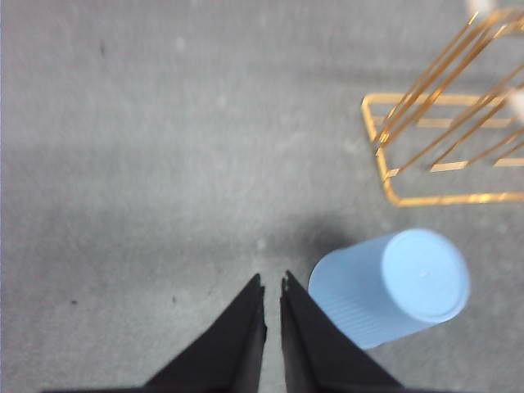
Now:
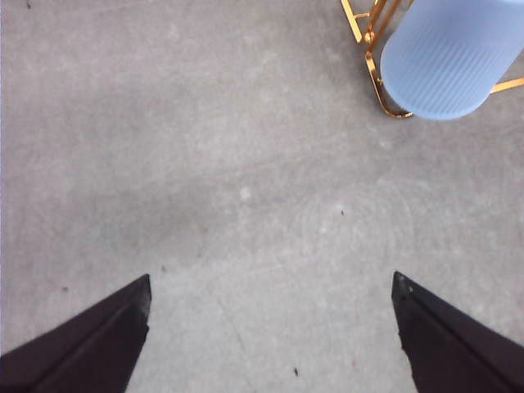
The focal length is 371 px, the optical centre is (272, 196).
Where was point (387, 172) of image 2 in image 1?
hidden
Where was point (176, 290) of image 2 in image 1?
[182, 323]
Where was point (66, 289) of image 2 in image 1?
[75, 302]
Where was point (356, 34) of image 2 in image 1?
[371, 134]
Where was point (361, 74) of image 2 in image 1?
[371, 165]
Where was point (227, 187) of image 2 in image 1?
[246, 235]
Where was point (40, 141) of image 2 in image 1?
[85, 162]
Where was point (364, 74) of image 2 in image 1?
[374, 166]
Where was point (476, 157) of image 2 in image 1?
[460, 252]
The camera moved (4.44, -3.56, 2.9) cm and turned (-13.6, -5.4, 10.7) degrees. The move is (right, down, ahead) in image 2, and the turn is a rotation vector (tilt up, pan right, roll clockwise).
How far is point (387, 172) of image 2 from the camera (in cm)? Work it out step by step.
Same point in image 1: hidden, so can't triangulate
Depth ≈ 31.4 cm
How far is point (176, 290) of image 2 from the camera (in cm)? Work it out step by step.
Same point in image 1: (182, 323)
Lens distortion: small
With the camera's turn undone = (182, 323) rotated by (13.6, 5.4, -10.7) degrees = (237, 240)
Parallax in x = 237 − 176 = 61 px
Pixels from centre = 237 − 272 = -35 px
Depth = (focal length × move right − pixels from centre × move ahead) ÷ parallax = (371 × 4.44 − (-35) × 2.9) ÷ 61 = (1647.24 − (-101.5)) ÷ 61 = 1748.74 ÷ 61 = 28.7 cm
